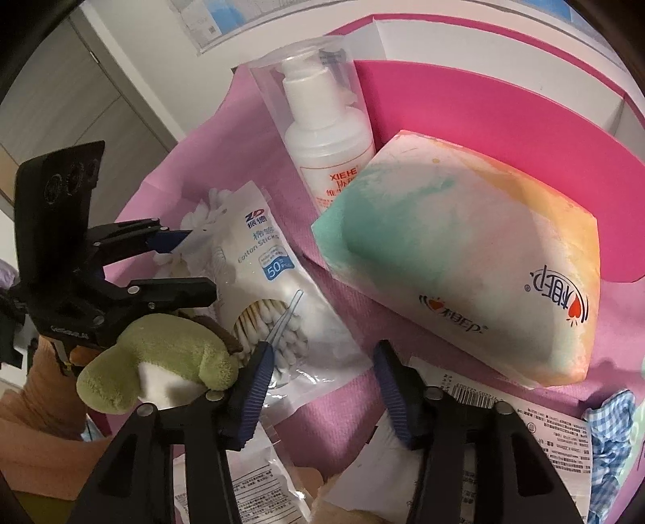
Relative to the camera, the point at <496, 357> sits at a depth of 91 millimeters.
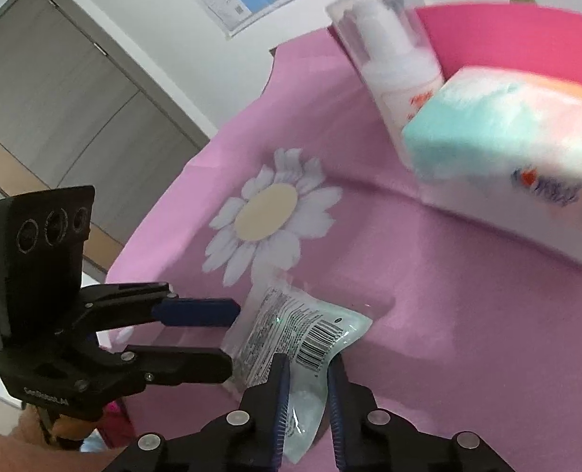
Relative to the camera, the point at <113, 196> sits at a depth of 1178 millimeters.
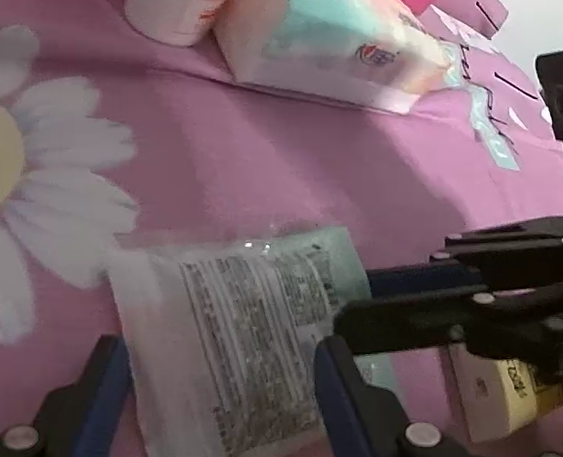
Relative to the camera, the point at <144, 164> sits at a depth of 158 millimeters.
